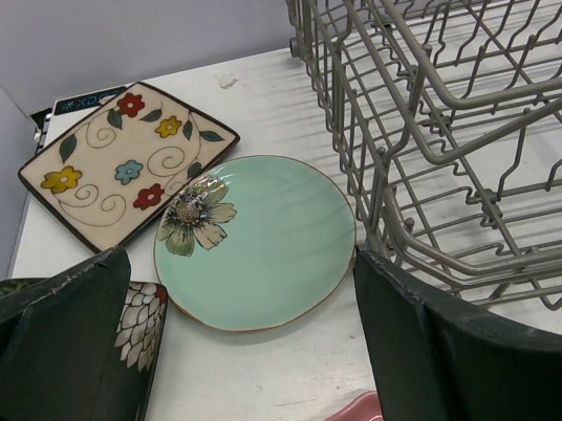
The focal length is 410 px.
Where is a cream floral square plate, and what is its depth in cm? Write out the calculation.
Pixel: (107, 177)
Edge pixels: (58, 219), (186, 104)
Span in the image = sqrt((186 - 58)^2 + (219 - 104)^2) = 172 px
True span: about 21.6 cm
Distance from the camera = focal length * true span / span in the image = 410 * 21.6 / 172 = 51.5 cm
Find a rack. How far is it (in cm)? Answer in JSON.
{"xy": [503, 179], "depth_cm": 38.9}
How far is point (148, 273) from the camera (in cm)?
41.9
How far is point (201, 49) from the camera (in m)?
0.597
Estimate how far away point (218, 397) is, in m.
0.339
